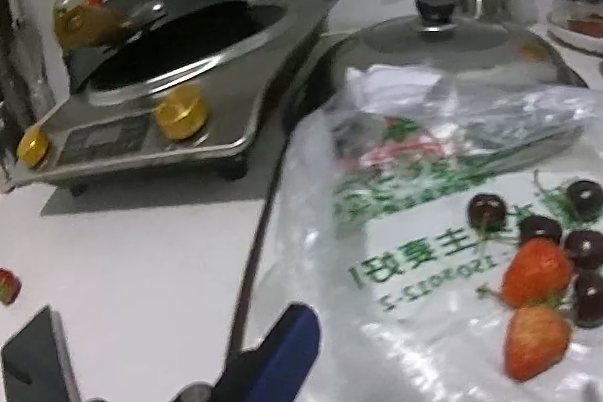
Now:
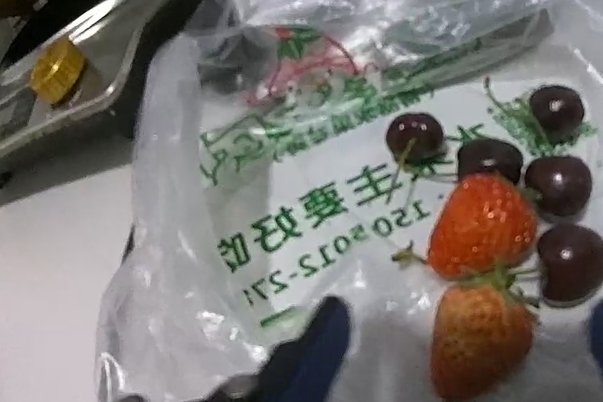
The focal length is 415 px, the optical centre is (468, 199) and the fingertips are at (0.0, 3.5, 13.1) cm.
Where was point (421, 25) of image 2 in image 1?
[492, 128]
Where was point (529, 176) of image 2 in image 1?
[567, 242]
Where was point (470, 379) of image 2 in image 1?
[531, 366]
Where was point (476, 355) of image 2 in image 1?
[539, 346]
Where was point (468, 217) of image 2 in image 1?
[532, 265]
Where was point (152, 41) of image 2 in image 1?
[267, 105]
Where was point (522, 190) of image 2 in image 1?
[563, 250]
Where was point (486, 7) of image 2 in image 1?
[541, 119]
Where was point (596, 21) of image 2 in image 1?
out of view
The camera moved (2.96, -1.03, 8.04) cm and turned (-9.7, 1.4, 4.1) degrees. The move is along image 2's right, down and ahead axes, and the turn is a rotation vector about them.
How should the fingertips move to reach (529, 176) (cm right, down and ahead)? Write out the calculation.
Same point in image 1: (567, 242)
Lens distortion: too large to triangulate
Depth by eye: about 16.3 cm
Right of the camera = (x - centre x) * depth / focal length = (529 - 468) * 16.3 / 415 = 2.4 cm
Down from the camera = (y - centre y) * depth / focal length = (176 - 199) * 16.3 / 415 = -0.9 cm
Offset = (right, down, depth) - fingertips = (2.4, -0.9, 16.3) - (0.0, 3.5, 13.1) = (2.4, -4.4, 3.2) cm
Would the fingertips close on that exact spot? no
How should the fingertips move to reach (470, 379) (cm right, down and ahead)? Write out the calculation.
Same point in image 1: (531, 366)
Lens distortion: large, but it has little effect on this depth
Without the rotation = (531, 366) rotated by (9.7, -1.4, -4.1) degrees = (526, 284)
Shift in y = 284 - 379 = -95 px
Pixels from centre = 284 - 199 = 85 px
Depth = (focal length * move down - pixels from centre * move ahead) / shift = (415 * (-1.03) - 85 * 8.04) / (-95) = (-427.45 - 683.4) / (-95) = -1110.85 / (-95) = 11.7 cm
Right of the camera: about 0.1 cm
Down from the camera: about 5.4 cm
Offset = (right, down, depth) - fingertips = (0.1, 5.4, 11.7) - (0.0, 3.5, 13.1) = (0.1, 1.9, -1.4) cm
Would the fingertips close on that exact spot? maybe
